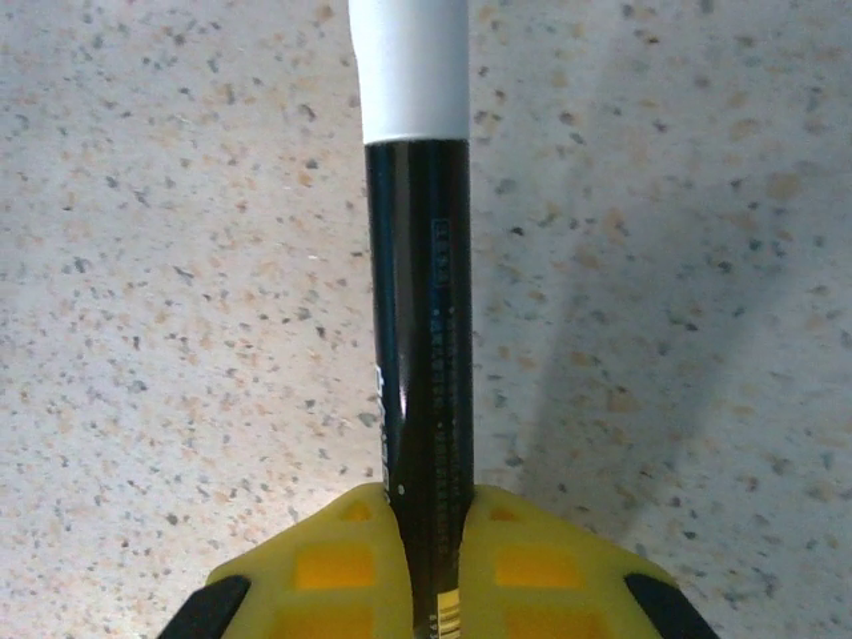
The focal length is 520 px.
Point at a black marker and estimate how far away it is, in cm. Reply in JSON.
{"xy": [409, 40], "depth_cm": 6.6}
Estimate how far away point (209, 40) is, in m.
0.12
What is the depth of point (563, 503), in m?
0.10
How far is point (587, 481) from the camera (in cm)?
9.3
